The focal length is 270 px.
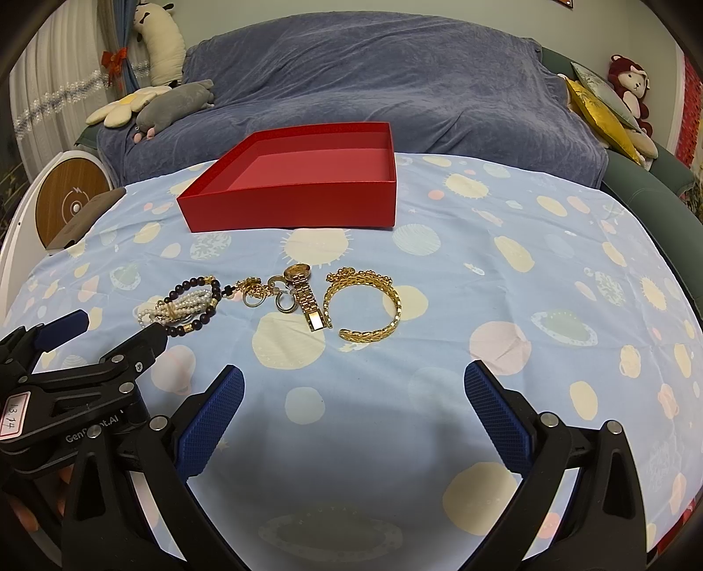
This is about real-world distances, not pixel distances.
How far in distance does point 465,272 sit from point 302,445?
187 millimetres

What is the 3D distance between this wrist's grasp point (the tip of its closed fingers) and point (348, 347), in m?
0.05

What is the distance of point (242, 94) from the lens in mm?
1011

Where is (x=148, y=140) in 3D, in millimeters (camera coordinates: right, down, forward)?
(-894, -638, 811)

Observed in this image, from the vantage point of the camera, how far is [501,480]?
0.354 ft

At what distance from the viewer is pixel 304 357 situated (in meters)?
0.17

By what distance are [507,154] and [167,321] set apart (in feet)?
3.21

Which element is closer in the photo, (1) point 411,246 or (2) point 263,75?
(1) point 411,246

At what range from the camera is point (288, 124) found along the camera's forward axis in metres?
0.76

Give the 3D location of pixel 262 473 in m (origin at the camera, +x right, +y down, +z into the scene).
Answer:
(-0.050, 0.106, 0.120)

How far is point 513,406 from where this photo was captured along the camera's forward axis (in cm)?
7.0

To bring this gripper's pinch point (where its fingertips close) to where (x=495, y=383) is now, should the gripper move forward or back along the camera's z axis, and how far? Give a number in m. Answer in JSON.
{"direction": "back", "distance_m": 0.043}

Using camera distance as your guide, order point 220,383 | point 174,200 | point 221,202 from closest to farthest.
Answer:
point 220,383, point 221,202, point 174,200

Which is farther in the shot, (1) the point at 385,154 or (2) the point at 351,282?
(1) the point at 385,154

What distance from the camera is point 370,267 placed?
0.23 meters

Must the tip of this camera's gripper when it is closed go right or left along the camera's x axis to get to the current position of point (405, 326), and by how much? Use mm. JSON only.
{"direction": "right", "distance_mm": 37}

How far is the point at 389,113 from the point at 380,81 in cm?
37.7

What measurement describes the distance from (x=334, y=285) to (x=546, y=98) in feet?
4.66

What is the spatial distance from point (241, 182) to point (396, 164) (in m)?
0.24

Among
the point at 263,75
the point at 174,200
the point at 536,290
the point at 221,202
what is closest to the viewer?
the point at 536,290

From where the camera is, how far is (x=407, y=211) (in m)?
0.29

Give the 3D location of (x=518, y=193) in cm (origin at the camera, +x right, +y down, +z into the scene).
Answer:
(24.4, -13.5, 32.6)

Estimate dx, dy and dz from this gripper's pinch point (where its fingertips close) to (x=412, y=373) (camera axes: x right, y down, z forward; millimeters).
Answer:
(37, 19, 34)

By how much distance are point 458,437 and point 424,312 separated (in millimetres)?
95

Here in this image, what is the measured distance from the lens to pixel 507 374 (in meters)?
0.15

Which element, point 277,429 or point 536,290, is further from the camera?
point 536,290

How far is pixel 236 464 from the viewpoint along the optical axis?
122mm
